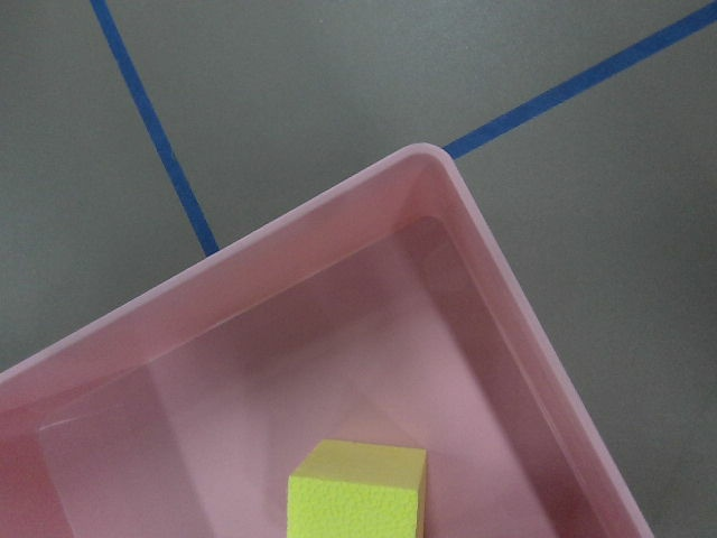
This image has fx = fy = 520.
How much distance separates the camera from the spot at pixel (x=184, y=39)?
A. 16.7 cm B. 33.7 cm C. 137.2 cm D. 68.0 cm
B
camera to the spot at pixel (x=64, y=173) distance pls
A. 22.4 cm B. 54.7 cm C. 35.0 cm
C
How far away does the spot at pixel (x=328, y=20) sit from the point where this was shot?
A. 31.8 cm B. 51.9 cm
A
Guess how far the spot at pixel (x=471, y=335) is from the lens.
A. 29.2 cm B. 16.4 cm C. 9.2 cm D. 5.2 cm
A
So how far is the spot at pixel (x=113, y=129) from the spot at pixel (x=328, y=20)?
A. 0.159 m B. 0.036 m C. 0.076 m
A
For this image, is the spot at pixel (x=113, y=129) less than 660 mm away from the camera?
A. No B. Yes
B
